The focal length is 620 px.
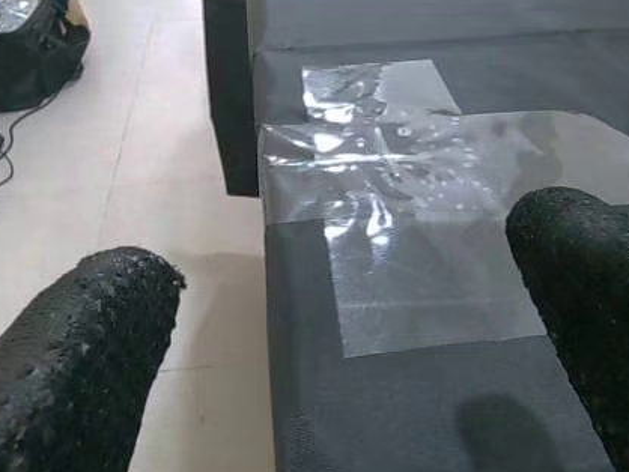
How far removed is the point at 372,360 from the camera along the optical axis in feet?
0.472

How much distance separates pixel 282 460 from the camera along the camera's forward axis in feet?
0.423

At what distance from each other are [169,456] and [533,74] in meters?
0.837

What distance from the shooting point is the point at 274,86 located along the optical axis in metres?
0.253

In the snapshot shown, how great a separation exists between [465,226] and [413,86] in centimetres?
9.0

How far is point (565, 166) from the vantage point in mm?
198

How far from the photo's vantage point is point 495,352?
14.2 centimetres

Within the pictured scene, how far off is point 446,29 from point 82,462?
26.9 centimetres

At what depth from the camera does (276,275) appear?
16.8 cm

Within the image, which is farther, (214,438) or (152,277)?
(214,438)

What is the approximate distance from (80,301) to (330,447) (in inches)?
2.76

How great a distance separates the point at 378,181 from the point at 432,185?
0.056 feet

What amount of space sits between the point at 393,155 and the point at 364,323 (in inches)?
2.93

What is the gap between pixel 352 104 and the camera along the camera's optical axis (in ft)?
0.770

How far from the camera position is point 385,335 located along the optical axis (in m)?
0.148

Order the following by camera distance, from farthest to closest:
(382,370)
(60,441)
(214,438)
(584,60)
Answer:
(214,438) → (584,60) → (382,370) → (60,441)

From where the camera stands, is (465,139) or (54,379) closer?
(54,379)

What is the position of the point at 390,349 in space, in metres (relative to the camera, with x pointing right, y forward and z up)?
(0.018, 0.145, -0.027)

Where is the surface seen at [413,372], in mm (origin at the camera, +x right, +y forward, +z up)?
(23, 140, -31)

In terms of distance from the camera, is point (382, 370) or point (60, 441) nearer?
point (60, 441)

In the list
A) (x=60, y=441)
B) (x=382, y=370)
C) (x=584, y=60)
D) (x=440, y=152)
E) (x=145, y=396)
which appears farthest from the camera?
(x=584, y=60)

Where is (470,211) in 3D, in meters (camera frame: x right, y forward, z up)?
(0.046, 0.181, 0.007)

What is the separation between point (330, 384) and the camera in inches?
5.51
